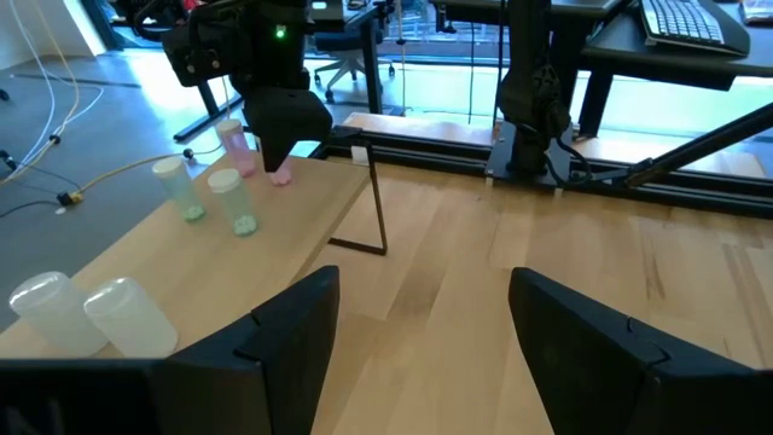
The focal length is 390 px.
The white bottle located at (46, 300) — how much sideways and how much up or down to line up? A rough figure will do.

23 centimetres to the left and 8 centimetres down.

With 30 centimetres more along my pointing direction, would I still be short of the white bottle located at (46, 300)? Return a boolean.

False

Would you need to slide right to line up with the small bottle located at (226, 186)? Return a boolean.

False

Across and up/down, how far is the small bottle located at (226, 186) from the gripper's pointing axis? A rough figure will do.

15 centimetres to the left and 3 centimetres down.

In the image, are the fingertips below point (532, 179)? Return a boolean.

True.

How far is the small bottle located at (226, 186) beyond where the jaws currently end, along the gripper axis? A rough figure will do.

23 centimetres.

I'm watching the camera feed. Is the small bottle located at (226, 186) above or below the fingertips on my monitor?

Above.

